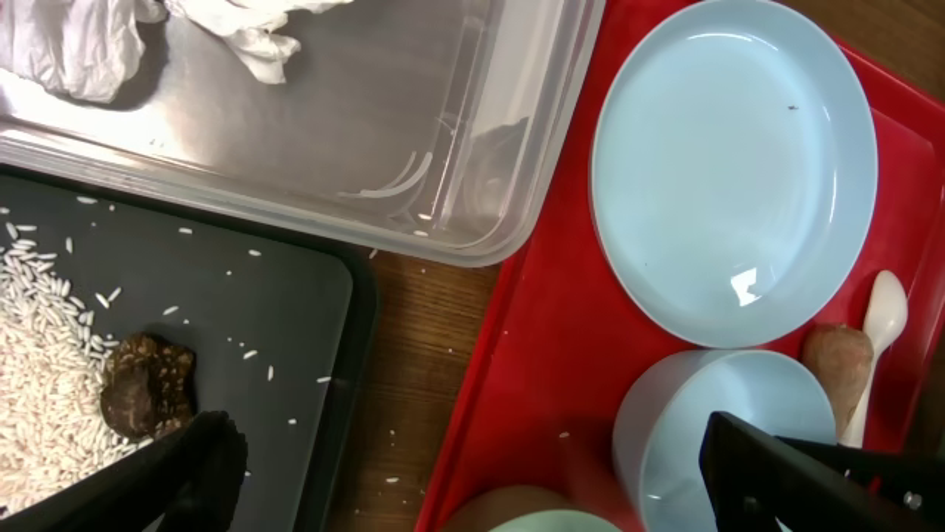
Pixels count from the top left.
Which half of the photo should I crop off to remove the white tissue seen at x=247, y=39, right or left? Left
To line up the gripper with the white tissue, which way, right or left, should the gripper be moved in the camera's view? Left
